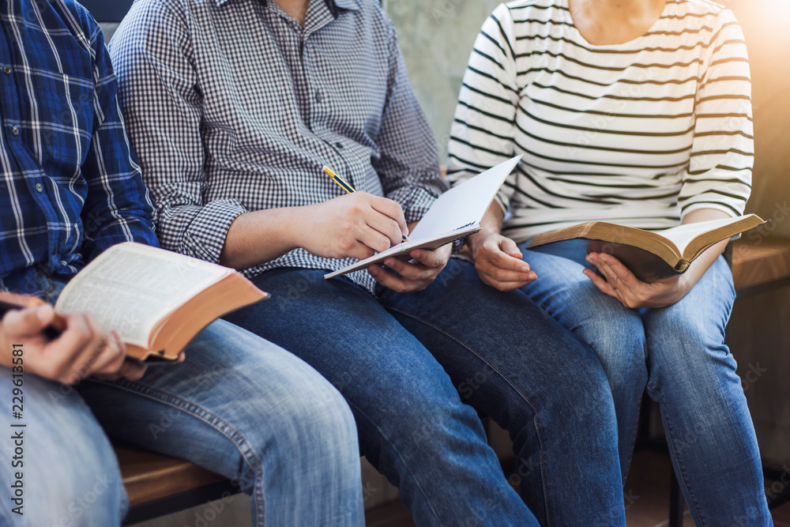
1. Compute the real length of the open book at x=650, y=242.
I'd say 0.264 meters.
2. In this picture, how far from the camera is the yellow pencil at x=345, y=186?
Roughly 1.155 meters from the viewpoint.
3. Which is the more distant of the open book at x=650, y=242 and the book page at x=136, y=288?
I think the open book.
